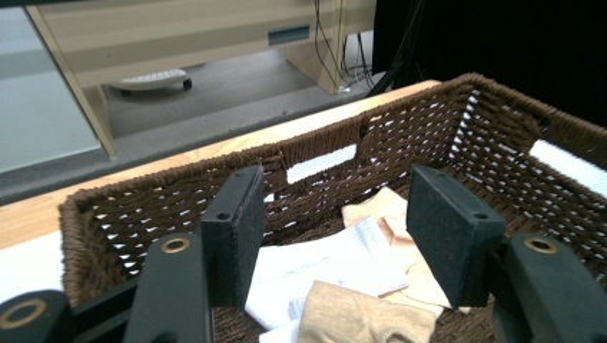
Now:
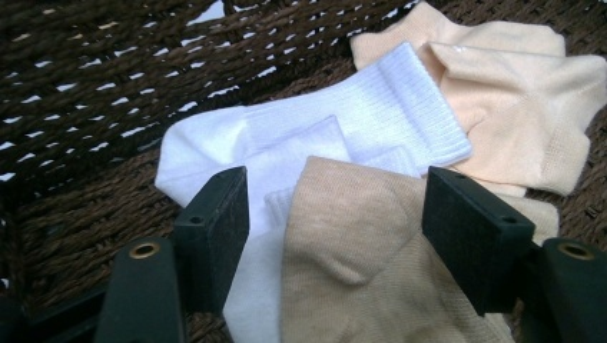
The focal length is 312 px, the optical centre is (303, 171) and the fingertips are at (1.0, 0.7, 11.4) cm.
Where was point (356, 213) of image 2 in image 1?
[336, 310]
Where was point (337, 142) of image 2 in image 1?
[330, 273]
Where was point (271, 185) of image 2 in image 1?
[293, 295]
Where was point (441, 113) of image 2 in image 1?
[391, 259]
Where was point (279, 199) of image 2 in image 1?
[298, 303]
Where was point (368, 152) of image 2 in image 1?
[348, 278]
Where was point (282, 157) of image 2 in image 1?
[299, 279]
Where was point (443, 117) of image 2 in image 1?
[392, 262]
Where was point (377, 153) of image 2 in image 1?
[353, 280]
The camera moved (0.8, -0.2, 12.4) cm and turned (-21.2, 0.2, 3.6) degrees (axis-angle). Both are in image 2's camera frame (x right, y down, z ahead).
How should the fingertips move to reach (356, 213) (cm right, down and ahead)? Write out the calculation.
In image 1: (336, 310)
Lens distortion: small, but the parallax is too slight for a reliable depth
Estimated depth ≈ 10.1 cm
Right of the camera = (x - centre x) * depth / focal length = (356 - 303) * 10.1 / 312 = 1.7 cm
Down from the camera = (y - centre y) * depth / focal length = (213 - 171) * 10.1 / 312 = 1.4 cm
Offset = (right, down, depth) - fingertips = (1.7, 1.4, 10.1) - (1.0, 0.7, 11.4) = (0.7, 0.7, -1.3) cm
Between the fingers? yes
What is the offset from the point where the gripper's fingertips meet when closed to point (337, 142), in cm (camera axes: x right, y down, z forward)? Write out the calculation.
In image 1: (330, 273)
Lens distortion: small, but the parallax is too slight for a reliable depth
Estimated depth ≈ 14.3 cm
Right of the camera = (x - centre x) * depth / focal length = (337 - 303) * 14.3 / 312 = 1.6 cm
Down from the camera = (y - centre y) * depth / focal length = (142 - 171) * 14.3 / 312 = -1.3 cm
Offset = (right, down, depth) - fingertips = (1.6, -1.3, 14.3) - (1.0, 0.7, 11.4) = (0.6, -2.0, 2.9) cm
Between the fingers? no
